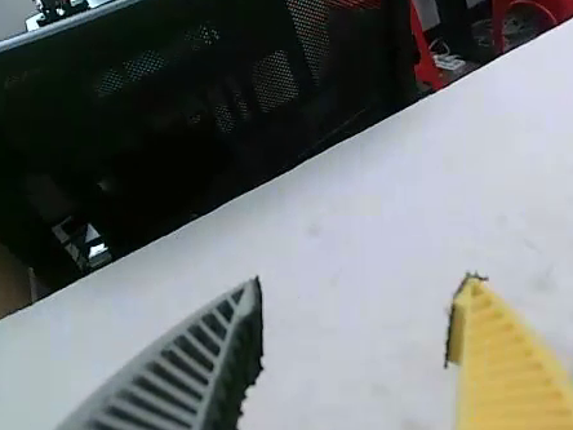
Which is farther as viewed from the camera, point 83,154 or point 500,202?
point 83,154

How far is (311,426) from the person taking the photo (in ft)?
1.03

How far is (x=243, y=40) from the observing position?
56.5 cm

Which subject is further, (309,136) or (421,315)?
(309,136)

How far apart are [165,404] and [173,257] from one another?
0.42 m

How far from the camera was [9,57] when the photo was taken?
480 mm

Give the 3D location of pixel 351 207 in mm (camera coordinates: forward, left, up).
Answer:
(462, -52, 6)

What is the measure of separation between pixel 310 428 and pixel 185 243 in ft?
0.80

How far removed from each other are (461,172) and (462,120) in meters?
0.08

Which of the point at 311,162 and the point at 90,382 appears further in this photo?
the point at 311,162

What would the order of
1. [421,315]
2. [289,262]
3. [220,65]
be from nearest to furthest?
[421,315] < [289,262] < [220,65]

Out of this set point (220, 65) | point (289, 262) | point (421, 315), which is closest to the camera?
point (421, 315)

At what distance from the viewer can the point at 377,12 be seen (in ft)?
2.04

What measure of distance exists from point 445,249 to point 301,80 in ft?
1.01

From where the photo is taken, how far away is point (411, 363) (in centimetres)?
32.1

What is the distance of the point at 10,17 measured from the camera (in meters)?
1.80

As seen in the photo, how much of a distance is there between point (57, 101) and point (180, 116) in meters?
0.12

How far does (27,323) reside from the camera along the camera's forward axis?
510mm

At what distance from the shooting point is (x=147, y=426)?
9.4cm

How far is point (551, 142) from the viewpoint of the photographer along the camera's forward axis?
0.43 m

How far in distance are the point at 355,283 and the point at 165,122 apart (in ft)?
0.96

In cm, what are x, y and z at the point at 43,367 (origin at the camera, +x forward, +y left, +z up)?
(45.1, 18.4, -11.5)

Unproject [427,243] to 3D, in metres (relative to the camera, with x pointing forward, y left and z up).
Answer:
(0.393, -0.096, -0.019)
